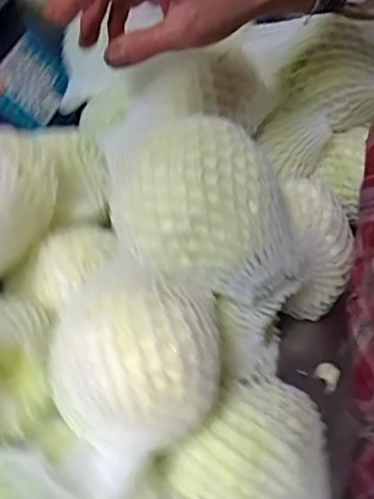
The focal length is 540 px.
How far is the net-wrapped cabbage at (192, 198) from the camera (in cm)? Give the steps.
Endpoints: (214, 115), (214, 289)
Real size ~ 14.2 cm
Size in pixels = 289 - 115 = 174 px
Depth = focal length * real size / size in pixels = 540 * 14.2 / 174 = 44.1 cm
